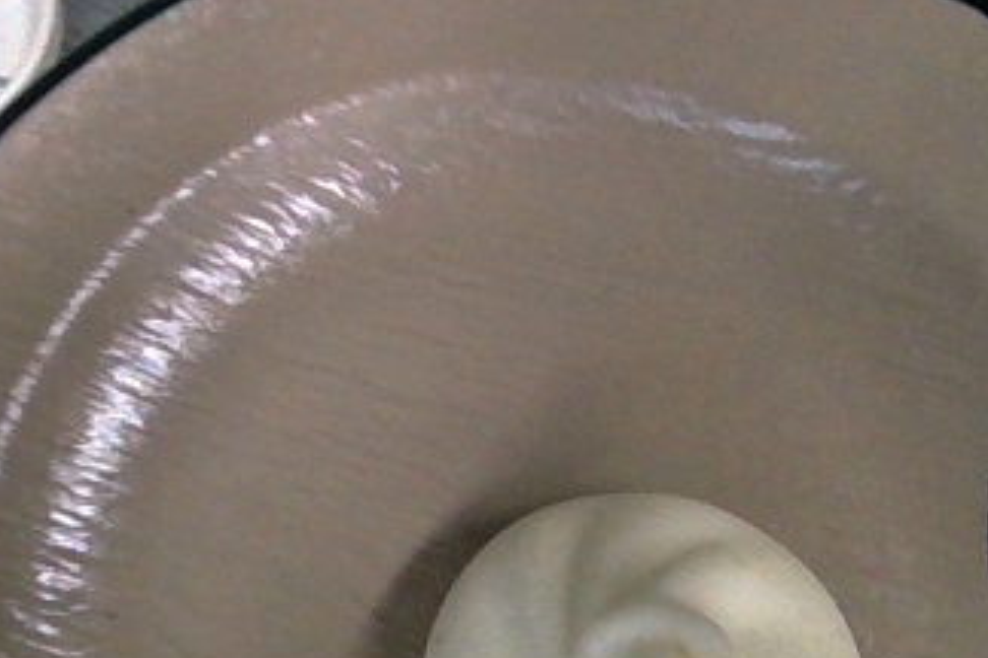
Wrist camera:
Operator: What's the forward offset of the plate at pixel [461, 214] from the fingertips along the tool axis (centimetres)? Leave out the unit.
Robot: 10.5
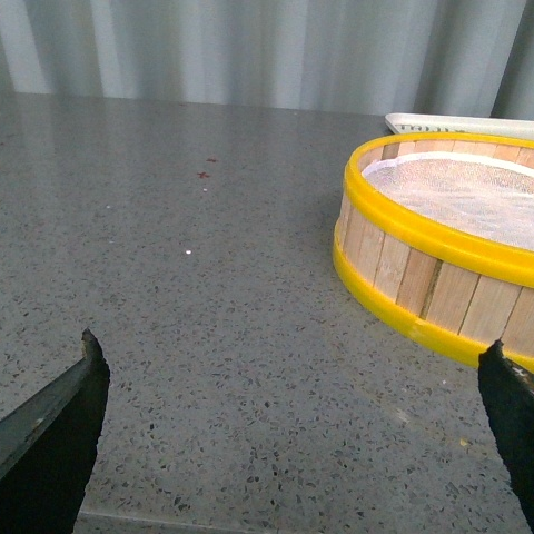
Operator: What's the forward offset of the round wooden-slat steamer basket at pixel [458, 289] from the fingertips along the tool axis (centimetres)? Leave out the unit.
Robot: 10.7
